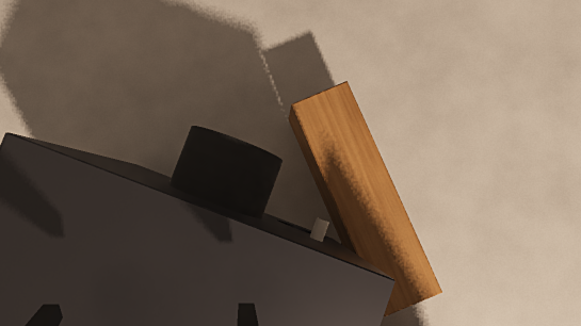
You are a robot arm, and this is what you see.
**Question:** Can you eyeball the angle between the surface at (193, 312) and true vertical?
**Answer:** about 90 degrees

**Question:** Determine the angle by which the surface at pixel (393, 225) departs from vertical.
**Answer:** about 90 degrees

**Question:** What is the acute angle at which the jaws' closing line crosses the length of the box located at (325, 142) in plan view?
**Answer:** about 68 degrees

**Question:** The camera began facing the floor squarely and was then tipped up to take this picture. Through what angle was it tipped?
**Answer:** about 6 degrees

